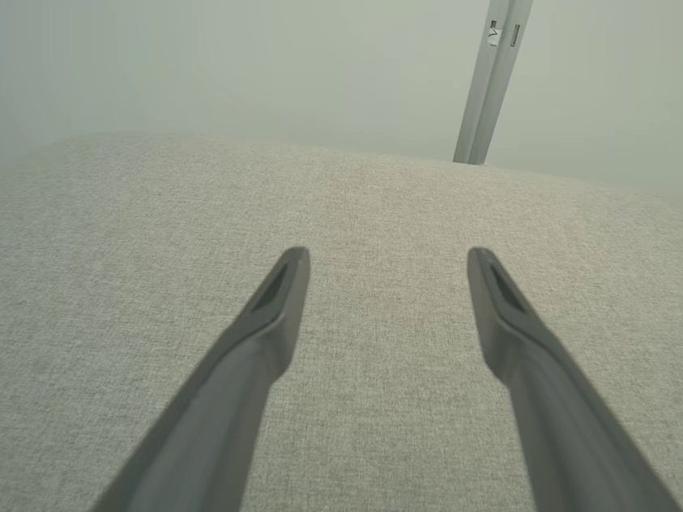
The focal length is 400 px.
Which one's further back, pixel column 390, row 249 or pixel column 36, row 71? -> pixel column 36, row 71
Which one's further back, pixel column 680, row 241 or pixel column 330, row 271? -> pixel column 680, row 241
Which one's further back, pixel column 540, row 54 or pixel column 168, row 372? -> pixel column 540, row 54
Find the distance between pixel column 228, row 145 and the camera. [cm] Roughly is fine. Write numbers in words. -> forty-one centimetres
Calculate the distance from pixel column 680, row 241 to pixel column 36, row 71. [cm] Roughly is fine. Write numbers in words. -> ninety-four centimetres
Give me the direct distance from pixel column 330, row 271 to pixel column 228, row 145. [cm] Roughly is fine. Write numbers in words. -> twenty-two centimetres
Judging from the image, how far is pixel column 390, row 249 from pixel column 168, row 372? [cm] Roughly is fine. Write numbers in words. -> sixteen centimetres
